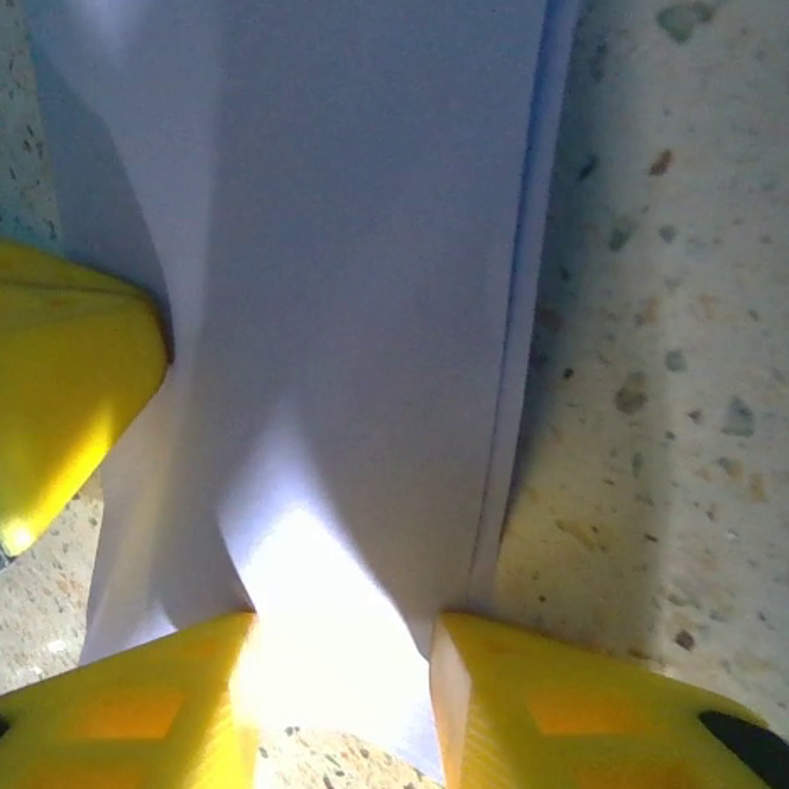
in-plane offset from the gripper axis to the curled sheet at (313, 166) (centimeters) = 0.4 to the left, then 6.2 up
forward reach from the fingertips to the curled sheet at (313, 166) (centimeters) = 2.0
